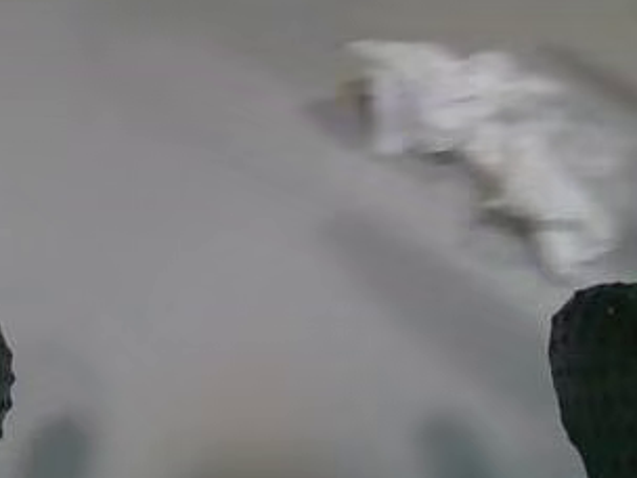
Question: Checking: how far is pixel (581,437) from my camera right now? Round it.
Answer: around 4 inches

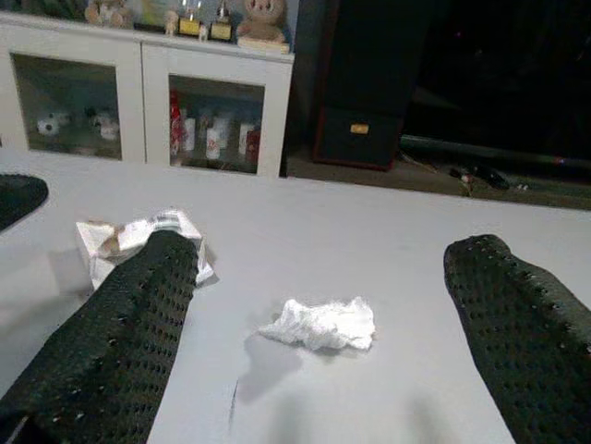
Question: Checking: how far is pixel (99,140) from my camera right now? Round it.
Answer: around 37 inches

